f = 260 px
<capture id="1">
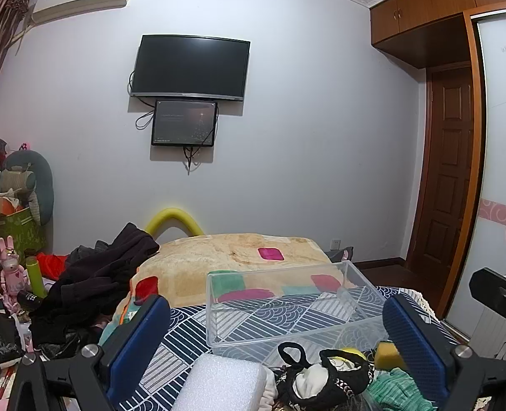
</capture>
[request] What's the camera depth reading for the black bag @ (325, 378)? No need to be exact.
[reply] 200 millimeters
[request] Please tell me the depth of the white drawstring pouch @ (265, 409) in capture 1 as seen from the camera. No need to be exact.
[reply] 204 millimeters
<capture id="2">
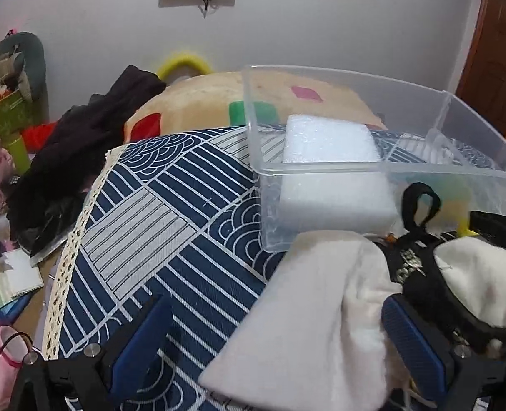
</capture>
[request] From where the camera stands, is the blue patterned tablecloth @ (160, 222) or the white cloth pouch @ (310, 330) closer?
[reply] the white cloth pouch
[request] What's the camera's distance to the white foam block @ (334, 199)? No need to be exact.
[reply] 127 millimeters
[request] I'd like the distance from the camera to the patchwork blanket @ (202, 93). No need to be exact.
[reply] 536 millimeters
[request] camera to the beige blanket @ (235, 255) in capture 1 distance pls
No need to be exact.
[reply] 893 millimeters
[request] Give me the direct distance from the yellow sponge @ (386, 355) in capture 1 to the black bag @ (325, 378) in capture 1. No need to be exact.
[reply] 132 millimeters
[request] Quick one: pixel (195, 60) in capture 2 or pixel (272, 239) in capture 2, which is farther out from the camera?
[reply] pixel (195, 60) in capture 2
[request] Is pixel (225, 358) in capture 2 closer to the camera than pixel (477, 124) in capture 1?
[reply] yes
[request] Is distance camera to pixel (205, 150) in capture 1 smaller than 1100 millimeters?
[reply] no
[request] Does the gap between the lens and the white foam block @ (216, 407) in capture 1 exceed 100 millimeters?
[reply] yes
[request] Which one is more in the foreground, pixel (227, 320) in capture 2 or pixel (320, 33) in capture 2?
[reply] pixel (227, 320) in capture 2
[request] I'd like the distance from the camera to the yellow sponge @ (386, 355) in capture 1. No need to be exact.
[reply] 268 millimeters
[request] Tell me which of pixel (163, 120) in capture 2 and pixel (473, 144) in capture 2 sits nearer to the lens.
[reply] pixel (473, 144) in capture 2
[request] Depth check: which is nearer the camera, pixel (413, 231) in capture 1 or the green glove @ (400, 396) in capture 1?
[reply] the green glove @ (400, 396) in capture 1
